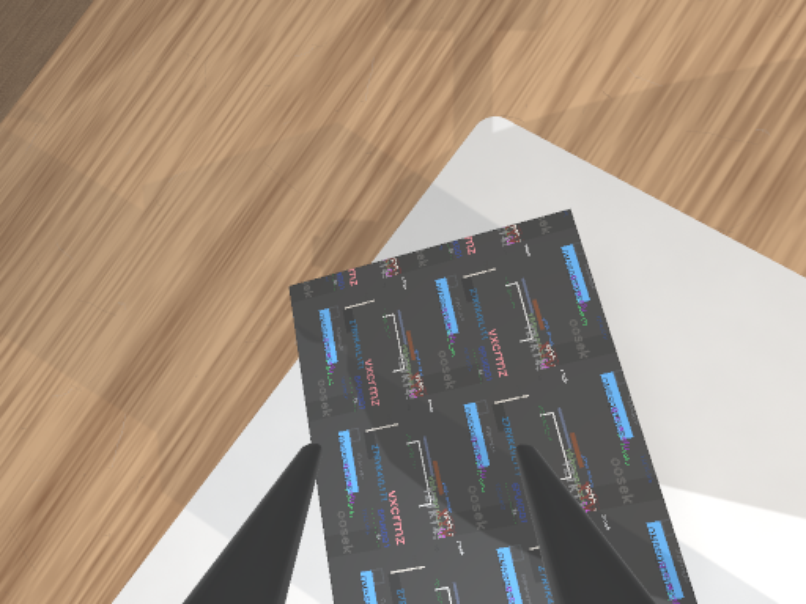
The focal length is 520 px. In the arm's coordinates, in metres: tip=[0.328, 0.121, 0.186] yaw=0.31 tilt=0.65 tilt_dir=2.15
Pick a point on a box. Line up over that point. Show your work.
Box: at (457, 411)
Where the gripper would land, going straight down: (463, 443)
Error right in the image ≈ -0.003 m
Error up in the image ≈ 0.015 m
Image right, in the arm's axes = (cos(yaw), sin(yaw)) = (cos(0.31), sin(0.31)) = (0.952, 0.305)
Image up, in the arm's axes = (-sin(yaw), cos(yaw)) = (-0.305, 0.952)
Move = error right × image right + error up × image up = -0.003 × (0.952, 0.305) + 0.015 × (-0.305, 0.952) = (-0.007, 0.013) m
Goal = tip + move = (0.328, 0.121) + (-0.007, 0.013) = (0.321, 0.134) m
Length of the move = √((-0.007)² + 0.013²) = 0.015 m
Lined up before the move (within 0.02 m)? 0.015 < 0.02, so yes
